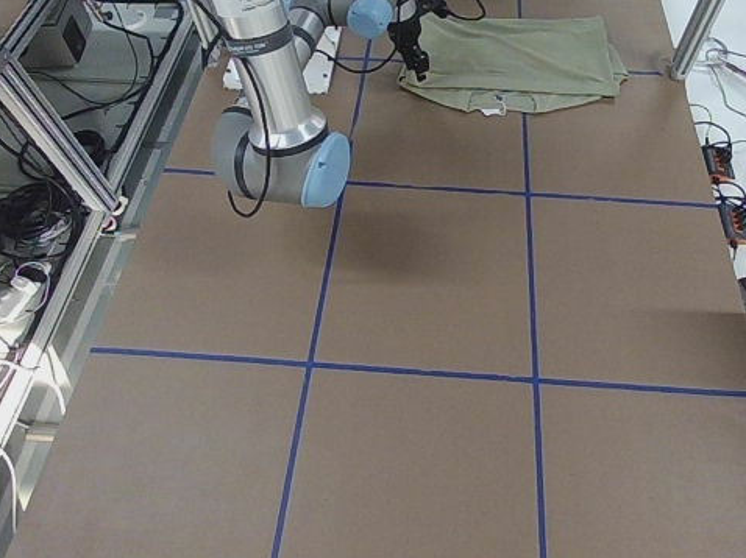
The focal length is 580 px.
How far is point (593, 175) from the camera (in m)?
1.267
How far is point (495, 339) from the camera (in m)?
1.051
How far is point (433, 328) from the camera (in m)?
1.061
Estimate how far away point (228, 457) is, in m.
0.932
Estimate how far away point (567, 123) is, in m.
1.348
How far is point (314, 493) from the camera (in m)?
0.904
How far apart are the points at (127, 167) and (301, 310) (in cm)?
149.7
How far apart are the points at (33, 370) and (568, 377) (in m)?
1.626
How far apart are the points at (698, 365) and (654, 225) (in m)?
0.294
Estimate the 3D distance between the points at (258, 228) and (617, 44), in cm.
102.8
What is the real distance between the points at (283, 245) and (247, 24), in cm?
54.0
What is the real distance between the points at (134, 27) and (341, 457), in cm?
240.0
